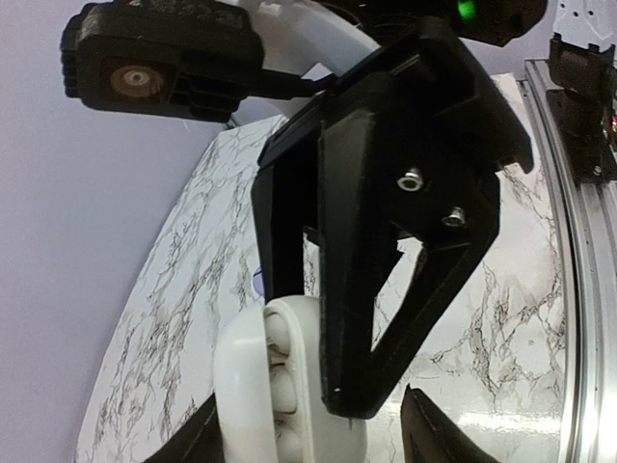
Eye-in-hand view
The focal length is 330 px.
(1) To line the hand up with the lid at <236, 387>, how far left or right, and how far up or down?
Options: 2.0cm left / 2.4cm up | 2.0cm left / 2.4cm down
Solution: 2.0cm left / 2.4cm up
